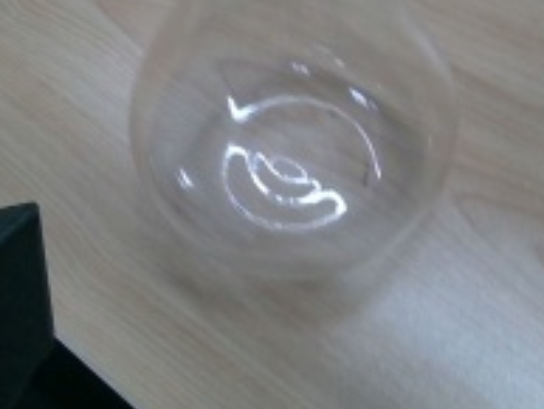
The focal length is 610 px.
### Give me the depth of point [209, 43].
Roughly 8.7 in.

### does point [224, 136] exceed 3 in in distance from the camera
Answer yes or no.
Yes.

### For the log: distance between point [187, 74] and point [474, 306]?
Roughly 4.8 in.

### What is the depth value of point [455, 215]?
Roughly 7.4 in.

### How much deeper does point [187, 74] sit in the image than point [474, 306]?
Roughly 1.6 in.

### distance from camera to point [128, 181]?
Roughly 7.9 in.

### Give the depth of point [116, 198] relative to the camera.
Roughly 7.8 in.

